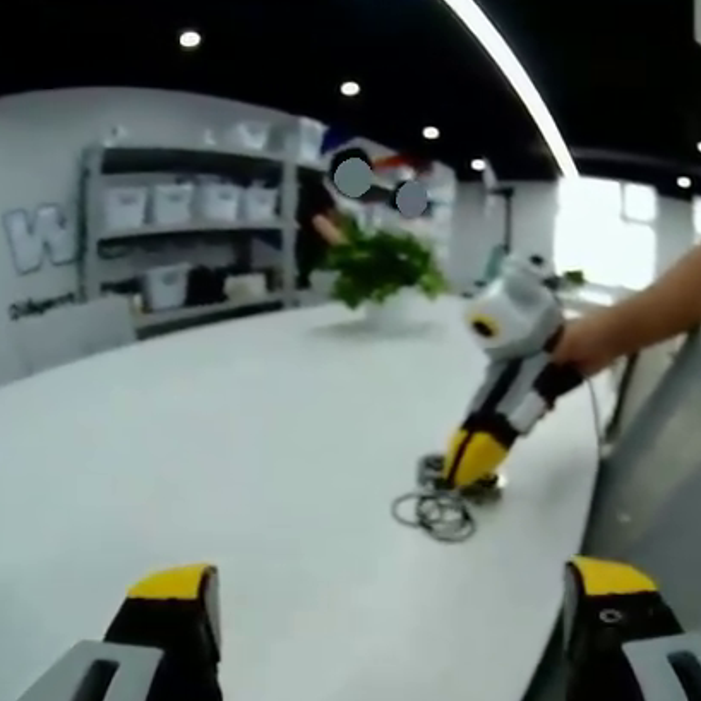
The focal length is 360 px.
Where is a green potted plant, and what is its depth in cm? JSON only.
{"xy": [381, 264], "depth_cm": 89.2}
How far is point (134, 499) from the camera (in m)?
0.288
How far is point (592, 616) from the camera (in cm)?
7.0
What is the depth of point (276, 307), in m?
2.927
